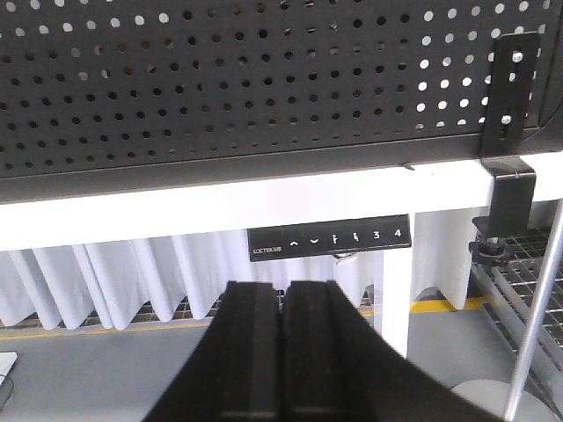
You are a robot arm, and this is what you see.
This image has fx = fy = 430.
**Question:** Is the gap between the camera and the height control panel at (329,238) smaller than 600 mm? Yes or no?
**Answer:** yes

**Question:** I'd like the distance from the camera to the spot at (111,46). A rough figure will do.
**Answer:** roughly 12 in

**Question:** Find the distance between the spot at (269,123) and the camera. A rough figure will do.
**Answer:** roughly 13 in

